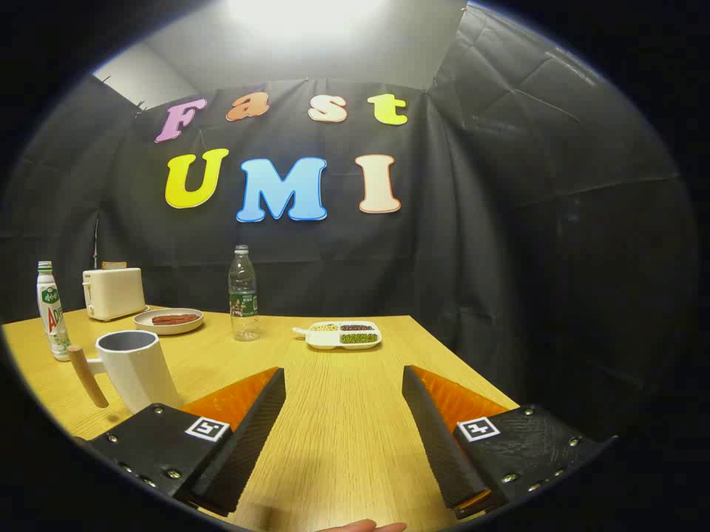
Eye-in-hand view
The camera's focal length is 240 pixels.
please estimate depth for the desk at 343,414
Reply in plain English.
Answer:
The distance between the lens and the desk at 343,414 is 225 millimeters.
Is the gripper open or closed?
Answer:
Open
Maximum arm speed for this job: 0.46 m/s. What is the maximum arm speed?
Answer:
The maximum arm speed is 0.46 m/s.
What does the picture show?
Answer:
A gripper's two jaws reach over a wooden table with a mug, bottles, dishes and a white appliance, in front of a black backdrop with colourful letters.
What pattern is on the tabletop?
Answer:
Light wood grain
